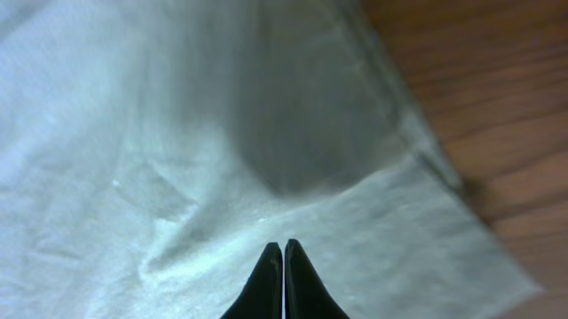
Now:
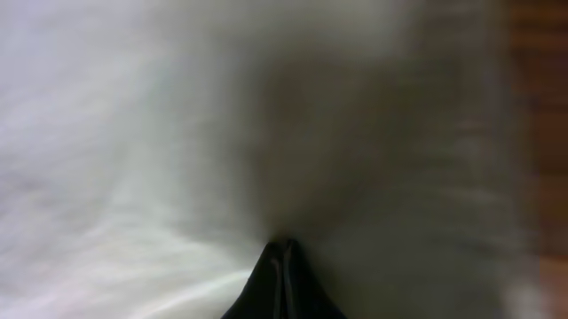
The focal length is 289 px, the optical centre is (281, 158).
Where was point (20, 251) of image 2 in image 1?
out of view
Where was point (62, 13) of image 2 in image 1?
out of view
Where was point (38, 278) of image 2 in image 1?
out of view
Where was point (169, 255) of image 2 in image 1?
[46, 306]
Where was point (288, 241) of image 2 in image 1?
on the gripper
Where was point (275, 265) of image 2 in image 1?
on the gripper
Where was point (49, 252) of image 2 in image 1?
out of view
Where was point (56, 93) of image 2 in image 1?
out of view
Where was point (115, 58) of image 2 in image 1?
out of view
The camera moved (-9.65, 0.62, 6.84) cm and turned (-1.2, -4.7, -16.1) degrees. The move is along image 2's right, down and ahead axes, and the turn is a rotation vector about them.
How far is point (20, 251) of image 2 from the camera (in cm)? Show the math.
In image 1: out of view, so can't triangulate
Depth by eye ~ 11.8 cm
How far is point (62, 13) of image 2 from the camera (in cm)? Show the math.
In image 1: out of view, so can't triangulate
Depth by eye ~ 9.0 cm
